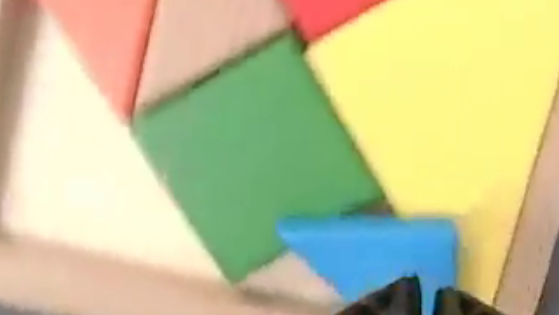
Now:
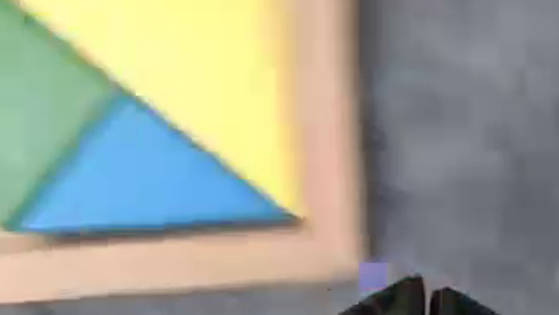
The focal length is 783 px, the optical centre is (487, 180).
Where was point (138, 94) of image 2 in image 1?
[392, 196]
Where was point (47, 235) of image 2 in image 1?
[255, 290]
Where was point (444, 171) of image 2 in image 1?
out of view
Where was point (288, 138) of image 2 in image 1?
[497, 263]
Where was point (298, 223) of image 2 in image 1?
out of view
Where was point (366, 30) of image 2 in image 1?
out of view
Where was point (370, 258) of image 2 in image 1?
out of view
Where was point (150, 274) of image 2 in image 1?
out of view
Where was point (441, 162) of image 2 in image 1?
out of view
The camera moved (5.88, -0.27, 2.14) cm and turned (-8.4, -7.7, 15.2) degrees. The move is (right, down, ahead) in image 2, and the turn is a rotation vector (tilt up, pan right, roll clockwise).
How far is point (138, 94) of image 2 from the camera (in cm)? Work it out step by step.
In image 1: (392, 196)
Lens distortion: small
Corrected for the turn = (392, 196) rotated by (8.4, 7.7, -15.2) degrees = (489, 93)
Shift in x = 489 - 138 = 351 px
Pixels from centre = 489 - 487 = 2 px
Depth = (focal length * move right - pixels from centre * move ahead) / shift = (783 * 5.88 - 2 * 2.14) / 351 = (4604.04 - 4.28) / 351 = 4599.76 / 351 = 13.1 cm
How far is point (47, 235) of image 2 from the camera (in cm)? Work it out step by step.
In image 1: (255, 290)
Lens distortion: small
Corrected for the turn = (255, 290) rotated by (8.4, 7.7, -15.2) degrees = (387, 215)
Shift in x = 387 - 47 = 340 px
Pixels from centre = 387 - 487 = -100 px
Depth = (focal length * move right - pixels from centre * move ahead) / shift = (783 * 5.88 - (-100) * 2.14) / 340 = (4604.04 - (-214)) / 340 = 4818.04 / 340 = 14.2 cm
